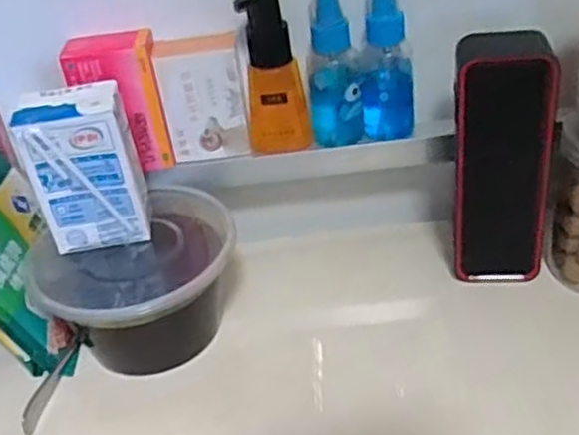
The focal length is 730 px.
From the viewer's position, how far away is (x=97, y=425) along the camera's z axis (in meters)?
0.483

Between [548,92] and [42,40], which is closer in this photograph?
[548,92]

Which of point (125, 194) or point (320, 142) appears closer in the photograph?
point (125, 194)

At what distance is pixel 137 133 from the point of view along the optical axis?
535mm

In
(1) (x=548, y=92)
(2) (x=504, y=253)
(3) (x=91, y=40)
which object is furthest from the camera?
(2) (x=504, y=253)

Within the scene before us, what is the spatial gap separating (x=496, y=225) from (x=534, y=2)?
175mm

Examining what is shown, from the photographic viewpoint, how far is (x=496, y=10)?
546 mm

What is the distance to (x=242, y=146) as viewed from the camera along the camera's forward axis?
1.821 feet

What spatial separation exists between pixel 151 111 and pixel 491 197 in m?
0.278

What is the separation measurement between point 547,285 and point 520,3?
206mm

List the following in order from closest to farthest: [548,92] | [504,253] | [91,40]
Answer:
[548,92] → [91,40] → [504,253]

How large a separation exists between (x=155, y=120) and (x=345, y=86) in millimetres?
139

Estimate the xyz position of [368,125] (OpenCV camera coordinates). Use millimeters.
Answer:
(60, -70, 559)

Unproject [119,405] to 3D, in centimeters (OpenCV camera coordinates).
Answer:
(-11.4, 12.6, 49.2)

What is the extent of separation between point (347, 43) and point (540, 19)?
5.50 inches

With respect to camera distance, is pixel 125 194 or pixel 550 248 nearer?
pixel 125 194

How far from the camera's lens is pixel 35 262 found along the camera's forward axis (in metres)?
0.513

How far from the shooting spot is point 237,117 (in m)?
0.540

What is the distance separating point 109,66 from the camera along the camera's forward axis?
20.04 inches

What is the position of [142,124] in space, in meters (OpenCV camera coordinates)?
(-0.106, -0.067, 0.532)

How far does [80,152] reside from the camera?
0.464 metres

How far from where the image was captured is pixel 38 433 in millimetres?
480

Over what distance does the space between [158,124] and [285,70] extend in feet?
0.329
